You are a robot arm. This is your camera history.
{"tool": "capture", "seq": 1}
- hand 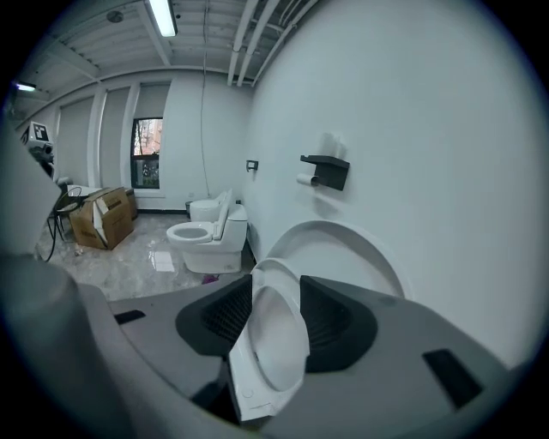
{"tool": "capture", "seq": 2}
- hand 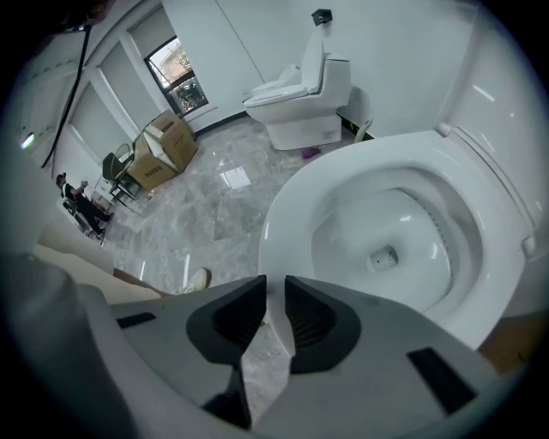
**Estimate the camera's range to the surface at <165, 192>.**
Approximately 1.26 meters.

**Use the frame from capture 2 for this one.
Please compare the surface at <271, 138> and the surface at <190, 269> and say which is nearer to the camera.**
The surface at <190, 269>.

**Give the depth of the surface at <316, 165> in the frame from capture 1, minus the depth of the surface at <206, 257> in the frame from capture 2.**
-0.16 meters.

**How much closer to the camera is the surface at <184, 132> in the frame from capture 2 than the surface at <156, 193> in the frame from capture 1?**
0.67 meters.

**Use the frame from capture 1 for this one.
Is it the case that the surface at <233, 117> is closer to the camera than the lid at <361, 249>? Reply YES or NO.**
NO.

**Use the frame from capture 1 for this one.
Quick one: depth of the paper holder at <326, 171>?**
Approximately 0.48 meters.

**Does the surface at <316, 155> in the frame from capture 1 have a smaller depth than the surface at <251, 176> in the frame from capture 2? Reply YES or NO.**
YES.

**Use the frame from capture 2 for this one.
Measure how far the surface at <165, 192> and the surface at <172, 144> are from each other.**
Approximately 0.57 meters.

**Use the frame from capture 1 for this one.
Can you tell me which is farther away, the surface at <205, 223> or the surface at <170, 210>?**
The surface at <170, 210>.

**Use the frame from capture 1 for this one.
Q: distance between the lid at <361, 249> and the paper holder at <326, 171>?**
Approximately 0.39 meters.

